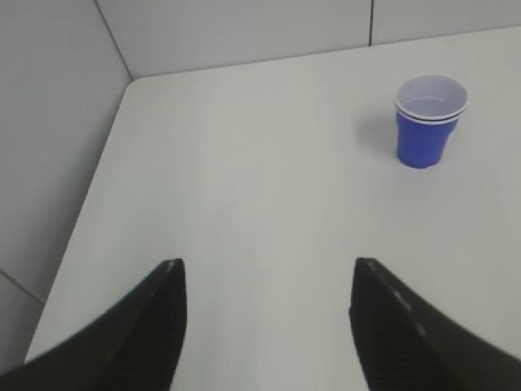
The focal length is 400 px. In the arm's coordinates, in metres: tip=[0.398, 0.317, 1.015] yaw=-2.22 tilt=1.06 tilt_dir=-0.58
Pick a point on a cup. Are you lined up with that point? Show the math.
Cup: pixel (425, 138)
Spot straight below the gripper: below the picture
Error right in the picture ≈ 0.148 m
Error up in the picture ≈ 0.259 m
Picture right, in the arm's axes = (cos(yaw), sin(yaw)) = (cos(-2.22), sin(-2.22)) = (-0.605, -0.797)
Picture up, in the arm's axes = (-sin(yaw), cos(yaw)) = (0.797, -0.605)
Move = error right · picture right + error up · picture up = 0.148 · (-0.605, -0.797) + 0.259 · (0.797, -0.605) = (0.117, -0.275) m
New position = tip + move = (0.398, 0.317) + (0.117, -0.275) = (0.515, 0.042) m
Distance to move = √(0.117² + (-0.275)²) = 0.299 m
Lined up (within 0.02 m)? 0.299 ≥ 0.02, so no
